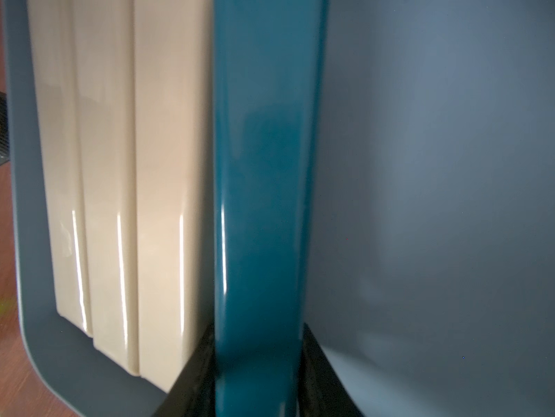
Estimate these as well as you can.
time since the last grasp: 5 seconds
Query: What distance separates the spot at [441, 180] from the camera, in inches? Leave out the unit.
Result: 3.2
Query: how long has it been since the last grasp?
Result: 5 seconds
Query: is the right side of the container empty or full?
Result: it's empty
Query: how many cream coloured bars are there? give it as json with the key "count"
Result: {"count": 3}
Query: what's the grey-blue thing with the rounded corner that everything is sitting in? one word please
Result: bin
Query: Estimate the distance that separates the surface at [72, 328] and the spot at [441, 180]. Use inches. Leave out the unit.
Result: 7.2
